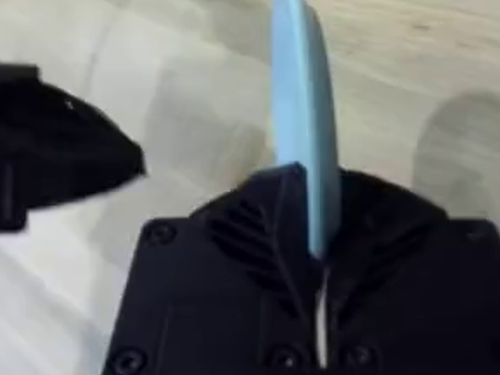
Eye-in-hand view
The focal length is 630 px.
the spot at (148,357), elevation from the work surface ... 27.6 cm
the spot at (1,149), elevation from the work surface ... 20.8 cm
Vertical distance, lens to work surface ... 34.9 cm
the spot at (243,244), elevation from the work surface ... 25.2 cm
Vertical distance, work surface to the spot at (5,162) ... 20.5 cm
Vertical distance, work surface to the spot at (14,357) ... 0.0 cm
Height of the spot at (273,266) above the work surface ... 25.3 cm
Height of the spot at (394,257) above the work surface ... 24.1 cm
